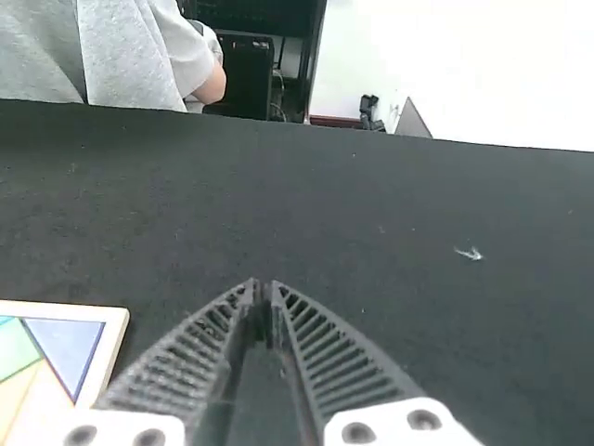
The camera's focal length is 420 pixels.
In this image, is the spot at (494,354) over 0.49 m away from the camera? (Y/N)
N
